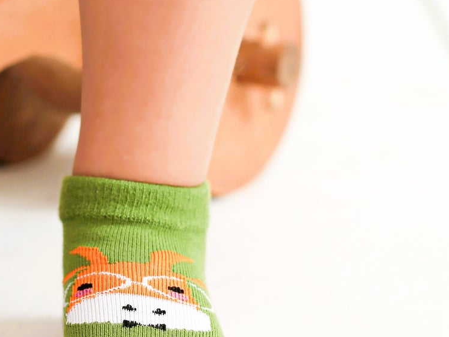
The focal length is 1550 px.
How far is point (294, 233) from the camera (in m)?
0.70
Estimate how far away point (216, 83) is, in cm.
56.5
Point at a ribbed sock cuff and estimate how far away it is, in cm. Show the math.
Location: (134, 203)
Endpoints: (61, 196), (208, 210)
Span in the image = √((208 − 61)² + (210 − 196)²) = 148 px
Actual span ≈ 5.4 cm
Depth = focal length × actual span ÷ span in the image = 1550 × 5.4 ÷ 148 = 56.6 cm
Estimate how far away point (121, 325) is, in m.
0.53
